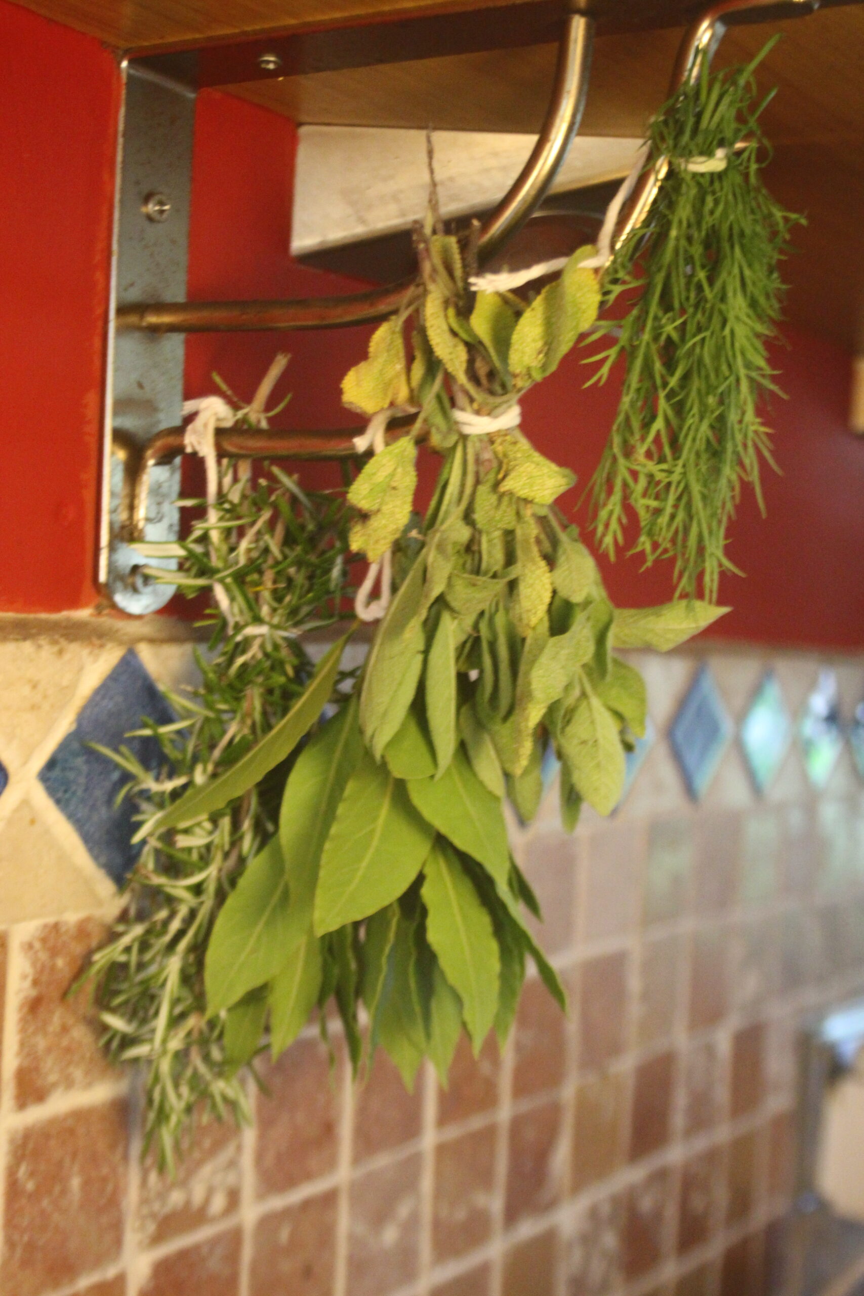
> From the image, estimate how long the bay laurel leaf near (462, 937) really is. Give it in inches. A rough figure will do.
roughly 3 in
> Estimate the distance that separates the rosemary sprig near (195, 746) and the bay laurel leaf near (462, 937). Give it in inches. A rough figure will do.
roughly 6 in
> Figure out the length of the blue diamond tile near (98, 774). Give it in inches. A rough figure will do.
roughly 4 in
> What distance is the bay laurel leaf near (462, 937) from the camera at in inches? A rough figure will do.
roughly 28 in
